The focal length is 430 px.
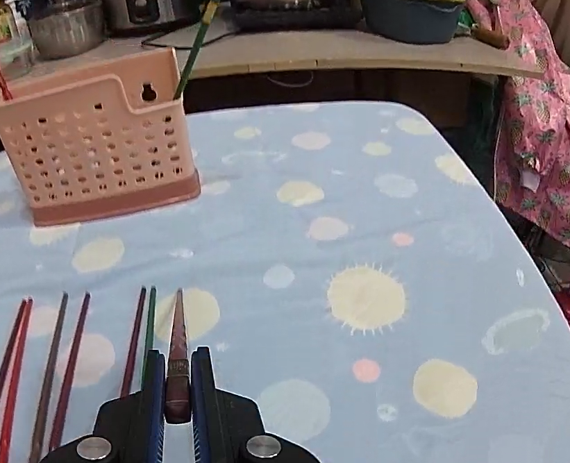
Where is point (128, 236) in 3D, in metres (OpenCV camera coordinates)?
(-0.146, 0.004, 0.386)

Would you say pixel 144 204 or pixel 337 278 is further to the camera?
pixel 144 204

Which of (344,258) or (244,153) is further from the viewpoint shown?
(244,153)

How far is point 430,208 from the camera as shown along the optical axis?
1.329 ft

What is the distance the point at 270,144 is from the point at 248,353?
0.29 meters

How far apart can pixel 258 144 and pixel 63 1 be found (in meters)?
0.69

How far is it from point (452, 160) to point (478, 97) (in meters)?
0.54

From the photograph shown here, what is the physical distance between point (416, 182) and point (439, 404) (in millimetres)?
252

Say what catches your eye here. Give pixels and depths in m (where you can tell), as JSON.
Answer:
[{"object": "dark red chopstick", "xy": [178, 341]}, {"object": "basket", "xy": [101, 153], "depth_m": 0.374}]

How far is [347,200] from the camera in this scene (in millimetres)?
418

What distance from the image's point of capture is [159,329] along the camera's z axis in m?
0.30

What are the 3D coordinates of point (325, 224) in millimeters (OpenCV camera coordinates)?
(37, -6, 390)

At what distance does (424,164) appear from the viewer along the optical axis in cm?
46.9

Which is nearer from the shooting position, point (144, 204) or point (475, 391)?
point (475, 391)

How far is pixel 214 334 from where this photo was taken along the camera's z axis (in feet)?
0.98

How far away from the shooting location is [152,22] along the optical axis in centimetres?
87.3

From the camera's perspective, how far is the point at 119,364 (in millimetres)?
276

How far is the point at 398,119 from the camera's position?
568 mm
